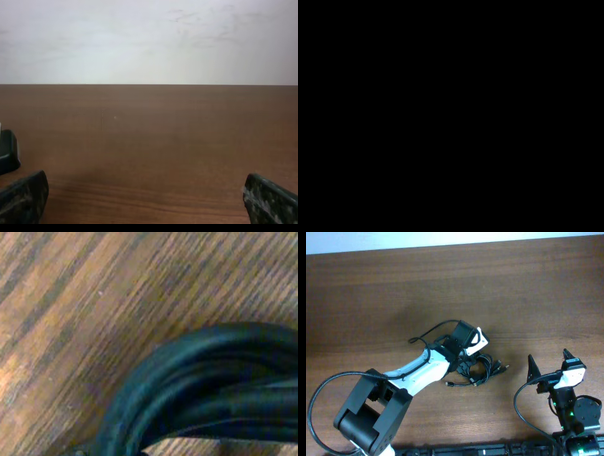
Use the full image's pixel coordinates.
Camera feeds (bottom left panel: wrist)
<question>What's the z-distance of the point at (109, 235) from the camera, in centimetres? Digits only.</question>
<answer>10.9</answer>
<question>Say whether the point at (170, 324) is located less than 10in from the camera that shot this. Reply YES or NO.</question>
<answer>YES.</answer>
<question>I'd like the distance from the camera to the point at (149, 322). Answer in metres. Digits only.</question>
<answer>0.110</answer>
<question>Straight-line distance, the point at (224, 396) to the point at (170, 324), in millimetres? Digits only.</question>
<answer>24</answer>
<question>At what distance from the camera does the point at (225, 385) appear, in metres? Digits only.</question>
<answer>0.102</answer>
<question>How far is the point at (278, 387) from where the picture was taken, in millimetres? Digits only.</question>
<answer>93</answer>
